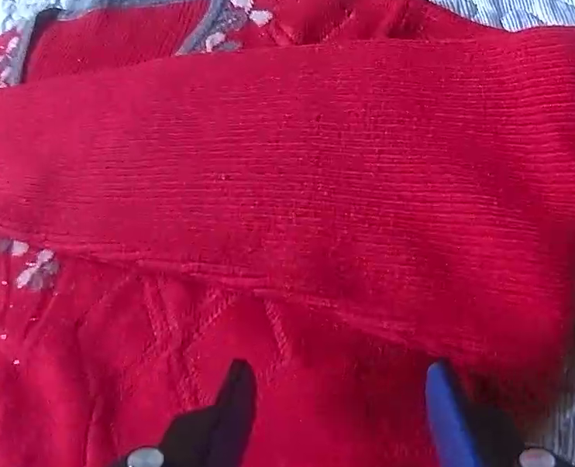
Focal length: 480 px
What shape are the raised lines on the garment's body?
Zigzags or diamonds
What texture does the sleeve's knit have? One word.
Ribbed
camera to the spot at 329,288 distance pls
15.0 cm
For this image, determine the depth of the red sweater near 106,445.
14.7 cm
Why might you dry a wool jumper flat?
So it doesn't stretch
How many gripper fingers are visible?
Two
